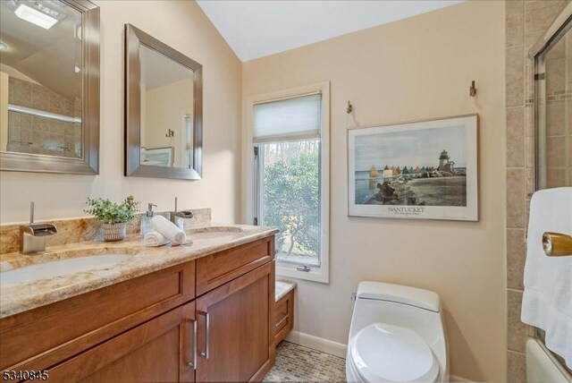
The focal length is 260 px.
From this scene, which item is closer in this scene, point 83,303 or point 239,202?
point 83,303

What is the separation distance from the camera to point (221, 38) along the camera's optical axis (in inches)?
79.2

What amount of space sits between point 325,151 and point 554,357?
1560mm

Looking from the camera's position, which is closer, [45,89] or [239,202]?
[45,89]

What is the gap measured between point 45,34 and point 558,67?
7.69 ft

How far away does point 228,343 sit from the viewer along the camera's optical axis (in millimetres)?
1220

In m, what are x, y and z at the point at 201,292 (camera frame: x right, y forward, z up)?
(-0.34, 1.05, -0.41)

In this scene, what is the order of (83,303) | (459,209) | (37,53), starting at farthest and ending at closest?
(459,209), (37,53), (83,303)

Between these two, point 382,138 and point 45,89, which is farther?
point 382,138

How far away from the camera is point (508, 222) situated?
143 centimetres

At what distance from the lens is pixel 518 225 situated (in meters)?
1.40

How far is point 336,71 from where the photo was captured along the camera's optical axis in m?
1.90

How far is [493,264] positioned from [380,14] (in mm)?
1687

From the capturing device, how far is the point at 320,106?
1943 mm

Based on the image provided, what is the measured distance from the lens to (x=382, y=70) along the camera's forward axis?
175 cm

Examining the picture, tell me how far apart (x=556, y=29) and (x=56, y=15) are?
7.21 feet

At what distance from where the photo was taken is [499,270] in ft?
4.82

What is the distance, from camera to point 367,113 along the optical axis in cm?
179

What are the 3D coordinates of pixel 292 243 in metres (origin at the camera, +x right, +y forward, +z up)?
(0.05, 2.11, -0.42)

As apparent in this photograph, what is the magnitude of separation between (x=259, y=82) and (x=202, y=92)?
56cm

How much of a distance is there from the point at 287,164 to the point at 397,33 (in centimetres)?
117

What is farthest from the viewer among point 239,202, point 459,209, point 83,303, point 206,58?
point 239,202

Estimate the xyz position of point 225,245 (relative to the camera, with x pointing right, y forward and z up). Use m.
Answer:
(-0.26, 1.14, -0.24)
